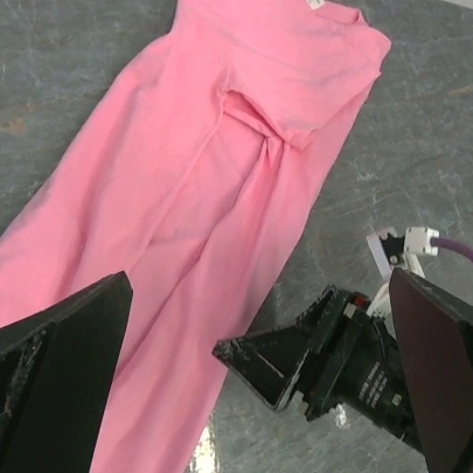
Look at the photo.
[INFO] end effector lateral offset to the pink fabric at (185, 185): Left by 7.3 cm.
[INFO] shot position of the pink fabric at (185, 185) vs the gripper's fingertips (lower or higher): Higher.
